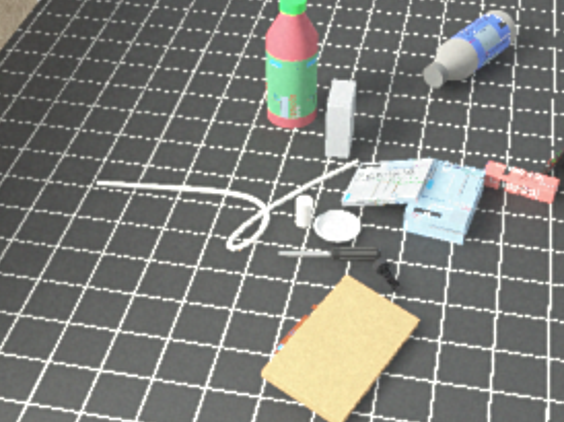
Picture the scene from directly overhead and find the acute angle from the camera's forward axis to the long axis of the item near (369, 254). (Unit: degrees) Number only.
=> 90
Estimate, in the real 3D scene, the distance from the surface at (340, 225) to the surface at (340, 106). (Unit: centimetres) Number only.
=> 14.6
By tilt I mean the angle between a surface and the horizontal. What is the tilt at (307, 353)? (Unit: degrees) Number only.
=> 11
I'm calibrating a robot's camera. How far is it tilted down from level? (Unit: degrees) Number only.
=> 40
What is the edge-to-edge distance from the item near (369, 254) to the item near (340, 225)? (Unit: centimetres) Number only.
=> 1.2
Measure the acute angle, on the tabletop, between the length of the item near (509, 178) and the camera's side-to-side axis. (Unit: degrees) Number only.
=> 25
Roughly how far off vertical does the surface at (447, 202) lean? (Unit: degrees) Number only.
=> 90
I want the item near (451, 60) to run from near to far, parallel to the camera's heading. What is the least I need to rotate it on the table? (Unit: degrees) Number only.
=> 41
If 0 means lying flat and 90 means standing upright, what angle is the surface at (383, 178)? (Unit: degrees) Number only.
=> 20
